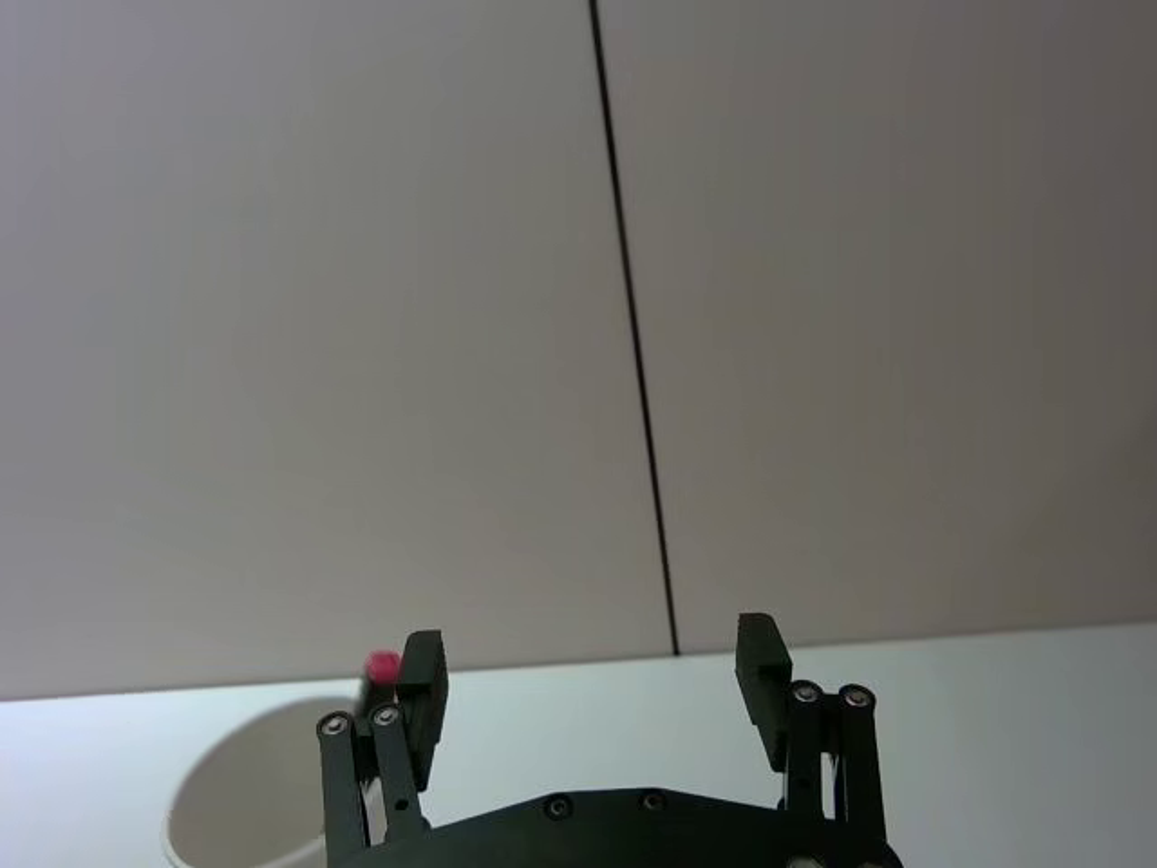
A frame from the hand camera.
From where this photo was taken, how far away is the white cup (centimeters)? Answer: Approximately 30.2 cm
